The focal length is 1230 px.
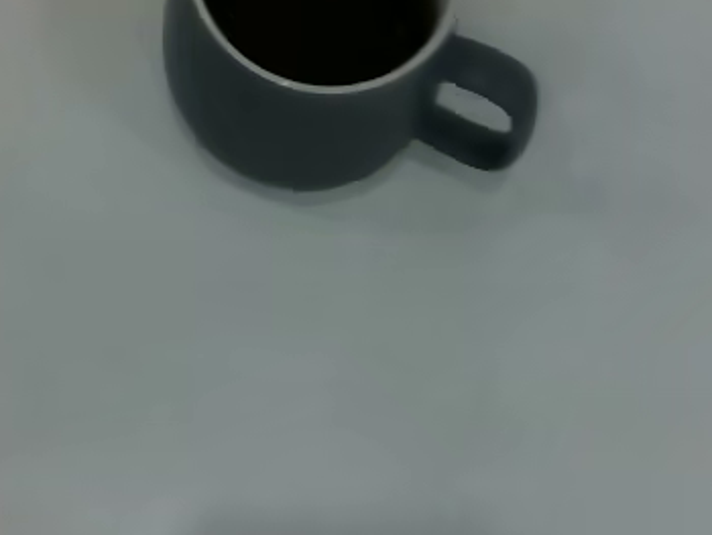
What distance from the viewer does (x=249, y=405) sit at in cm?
42.2

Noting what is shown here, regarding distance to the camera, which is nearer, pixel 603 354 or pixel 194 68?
pixel 194 68

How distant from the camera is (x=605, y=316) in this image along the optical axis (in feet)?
1.487

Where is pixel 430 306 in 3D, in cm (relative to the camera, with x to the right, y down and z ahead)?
(2.7, 1.4, 44.3)

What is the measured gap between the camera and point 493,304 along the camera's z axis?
447 mm

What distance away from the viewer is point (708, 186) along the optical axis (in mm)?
474

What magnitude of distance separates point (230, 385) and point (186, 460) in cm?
3.0

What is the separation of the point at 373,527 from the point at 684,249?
15.7 cm

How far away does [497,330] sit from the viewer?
1.459 ft

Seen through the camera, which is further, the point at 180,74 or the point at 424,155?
the point at 424,155

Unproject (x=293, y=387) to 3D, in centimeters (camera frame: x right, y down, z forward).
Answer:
(-2.1, 4.2, 42.6)

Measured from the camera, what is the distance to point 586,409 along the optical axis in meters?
0.443

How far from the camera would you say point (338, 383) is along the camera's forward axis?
0.430m

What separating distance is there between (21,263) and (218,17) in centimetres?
10.7

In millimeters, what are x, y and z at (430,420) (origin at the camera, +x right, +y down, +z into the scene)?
(26, 54, 432)

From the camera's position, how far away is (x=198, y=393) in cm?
42.0

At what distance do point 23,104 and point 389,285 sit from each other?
0.144m

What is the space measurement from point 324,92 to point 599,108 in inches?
6.04

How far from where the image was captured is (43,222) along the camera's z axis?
0.426 meters

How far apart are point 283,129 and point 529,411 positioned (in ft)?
0.454
